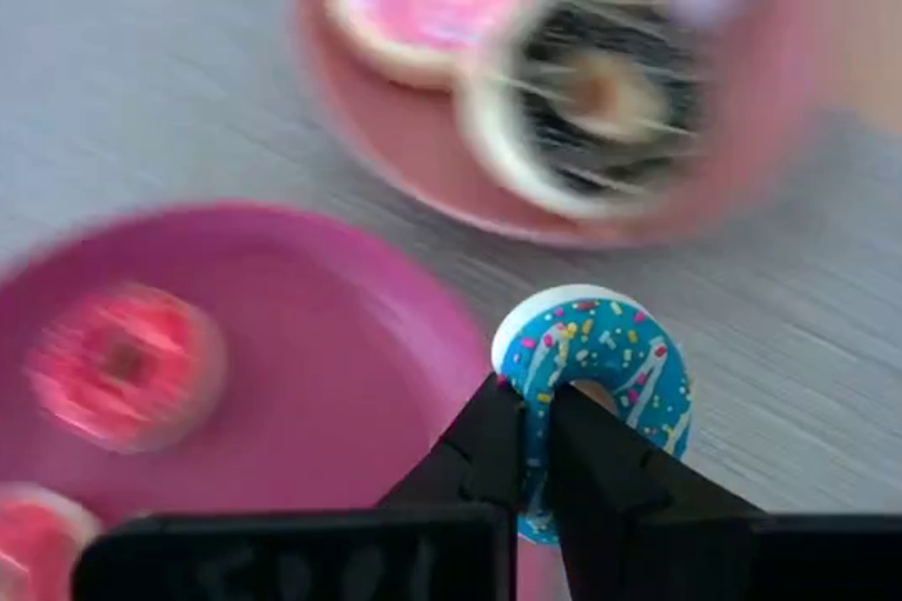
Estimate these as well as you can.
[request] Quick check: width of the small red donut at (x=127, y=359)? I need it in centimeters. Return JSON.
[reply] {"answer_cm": 5.8}
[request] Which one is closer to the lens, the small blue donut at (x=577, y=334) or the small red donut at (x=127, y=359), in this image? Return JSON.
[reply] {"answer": "small blue donut"}
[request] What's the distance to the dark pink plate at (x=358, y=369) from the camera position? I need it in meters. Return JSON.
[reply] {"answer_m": 0.194}
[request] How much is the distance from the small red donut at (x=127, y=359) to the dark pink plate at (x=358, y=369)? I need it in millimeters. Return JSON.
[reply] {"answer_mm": 72}
